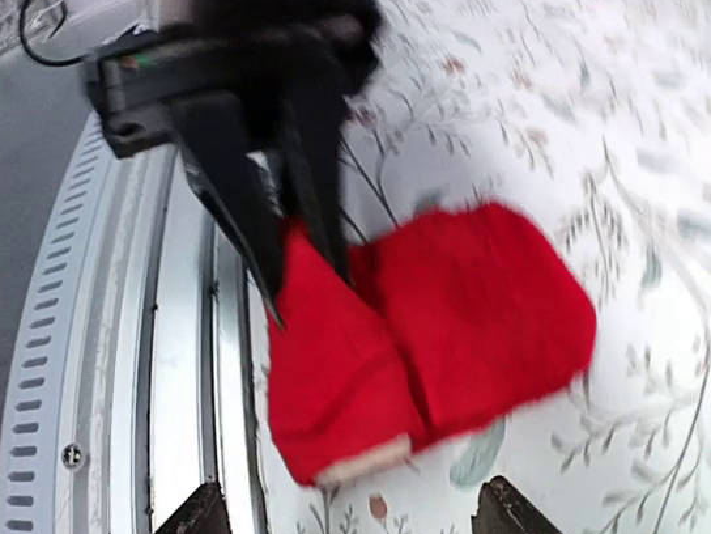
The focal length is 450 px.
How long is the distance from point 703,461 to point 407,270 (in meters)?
0.134

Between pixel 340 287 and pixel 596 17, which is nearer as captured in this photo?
pixel 340 287

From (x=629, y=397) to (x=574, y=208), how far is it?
89 millimetres

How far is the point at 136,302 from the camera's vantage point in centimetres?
18.5

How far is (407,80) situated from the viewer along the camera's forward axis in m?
0.256

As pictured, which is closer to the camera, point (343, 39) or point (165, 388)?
point (343, 39)

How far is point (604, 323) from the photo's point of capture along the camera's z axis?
0.153m

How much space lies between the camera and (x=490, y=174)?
20.3 centimetres

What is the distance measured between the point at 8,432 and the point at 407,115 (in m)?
0.259

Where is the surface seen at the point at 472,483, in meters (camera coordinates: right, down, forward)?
(0.038, 0.069, 0.128)

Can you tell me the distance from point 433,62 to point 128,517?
0.294 m

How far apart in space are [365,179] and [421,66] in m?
0.110

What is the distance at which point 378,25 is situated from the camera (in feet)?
0.458

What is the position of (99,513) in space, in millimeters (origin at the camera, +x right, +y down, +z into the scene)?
(-96, 92, 130)

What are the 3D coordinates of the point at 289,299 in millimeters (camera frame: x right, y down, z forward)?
(-19, 9, 129)

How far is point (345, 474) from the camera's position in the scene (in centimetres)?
10.8

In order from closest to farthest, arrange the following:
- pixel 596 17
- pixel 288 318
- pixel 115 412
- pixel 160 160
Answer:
pixel 288 318 < pixel 115 412 < pixel 160 160 < pixel 596 17

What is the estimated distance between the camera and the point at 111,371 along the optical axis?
0.542 ft

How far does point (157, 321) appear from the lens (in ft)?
0.586

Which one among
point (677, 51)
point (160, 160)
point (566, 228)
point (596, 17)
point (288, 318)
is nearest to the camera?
point (288, 318)

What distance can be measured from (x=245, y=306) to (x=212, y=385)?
35 millimetres

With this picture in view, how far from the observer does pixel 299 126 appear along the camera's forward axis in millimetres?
124

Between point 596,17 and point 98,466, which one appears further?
point 596,17
